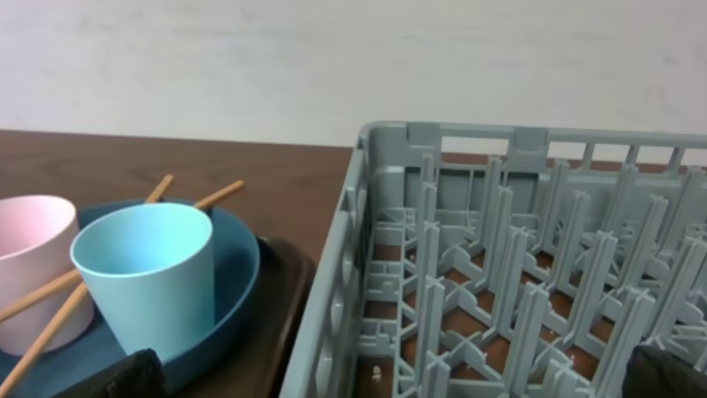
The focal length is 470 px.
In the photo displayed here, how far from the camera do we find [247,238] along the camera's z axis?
35.5cm

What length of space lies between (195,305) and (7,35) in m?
0.545

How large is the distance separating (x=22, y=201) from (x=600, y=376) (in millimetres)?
374

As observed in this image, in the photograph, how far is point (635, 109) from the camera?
545mm

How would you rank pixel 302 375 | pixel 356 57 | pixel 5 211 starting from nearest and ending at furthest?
1. pixel 302 375
2. pixel 5 211
3. pixel 356 57

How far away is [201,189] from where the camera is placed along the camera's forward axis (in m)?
0.524

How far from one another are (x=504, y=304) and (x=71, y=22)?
1.969 feet

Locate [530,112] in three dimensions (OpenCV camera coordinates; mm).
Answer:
(217, -105, 566)

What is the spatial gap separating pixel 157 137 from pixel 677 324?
2.042 feet

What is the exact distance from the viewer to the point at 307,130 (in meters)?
0.621

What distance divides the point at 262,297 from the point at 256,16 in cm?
35.0

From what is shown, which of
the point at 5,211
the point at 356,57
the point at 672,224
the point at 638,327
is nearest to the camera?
the point at 638,327

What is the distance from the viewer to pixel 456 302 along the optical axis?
33.9 cm

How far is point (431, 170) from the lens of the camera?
419 mm

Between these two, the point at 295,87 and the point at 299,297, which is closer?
the point at 299,297

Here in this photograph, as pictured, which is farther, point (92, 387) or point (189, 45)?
point (189, 45)

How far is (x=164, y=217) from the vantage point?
307mm

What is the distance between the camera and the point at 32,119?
2.206 ft

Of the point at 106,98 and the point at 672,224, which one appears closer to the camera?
the point at 672,224

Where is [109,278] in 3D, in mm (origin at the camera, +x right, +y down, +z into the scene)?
(-124, 41, 246)

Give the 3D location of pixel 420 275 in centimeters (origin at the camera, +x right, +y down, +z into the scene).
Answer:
(5.2, 5.9, 36.2)

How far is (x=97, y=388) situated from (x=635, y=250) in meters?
0.351

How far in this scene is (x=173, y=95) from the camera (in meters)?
0.625
